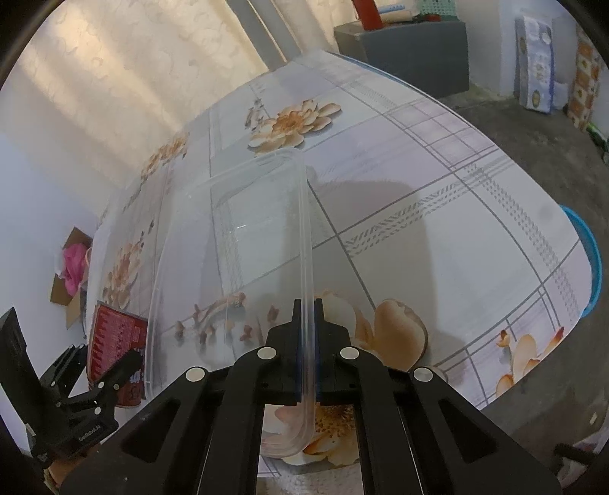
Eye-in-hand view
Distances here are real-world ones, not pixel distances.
<question>dist the spot at pixel (487, 150) to the spot at pixel (465, 186)?</question>
<answer>45 mm</answer>
<question>what is distance of the spot at pixel (451, 201) to the camera</question>
<answer>121 mm</answer>
<question>When you look at this picture and think about how far things are from the camera, which would you say is nearer, the spot at pixel (465, 186) or the spot at pixel (247, 147)?</question>
<answer>The spot at pixel (465, 186)</answer>
<question>The spot at pixel (223, 303) is it farther from camera than the spot at pixel (280, 100)? Write 1 for yes and 0 for no.</question>
<answer>0</answer>
<question>Could you estimate how far the spot at pixel (443, 361) is from the camera?</question>
<answer>90 mm</answer>
